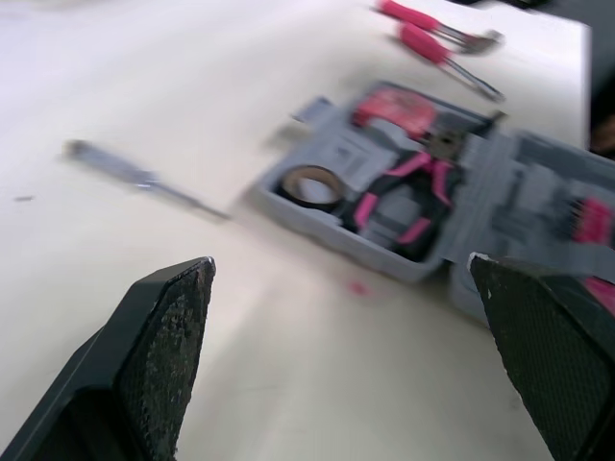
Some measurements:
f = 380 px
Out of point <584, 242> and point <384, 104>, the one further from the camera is point <384, 104>.
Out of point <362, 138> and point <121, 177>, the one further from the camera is point <362, 138>.
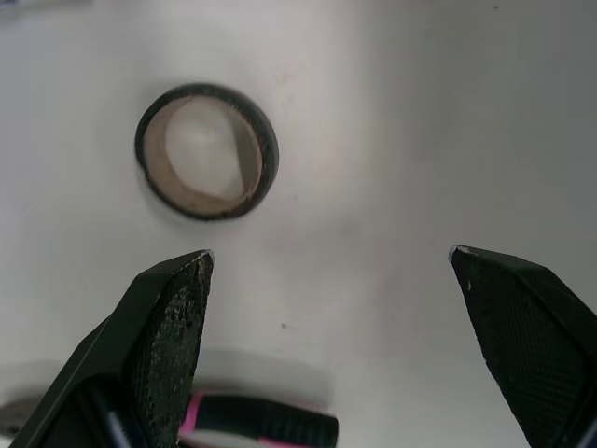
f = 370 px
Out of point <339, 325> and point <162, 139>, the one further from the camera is point <339, 325>.
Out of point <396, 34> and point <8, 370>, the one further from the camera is point <8, 370>.
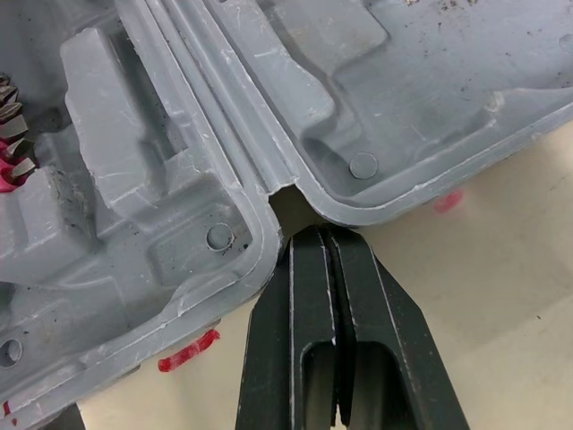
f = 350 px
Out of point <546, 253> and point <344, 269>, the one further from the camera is point <546, 253>.
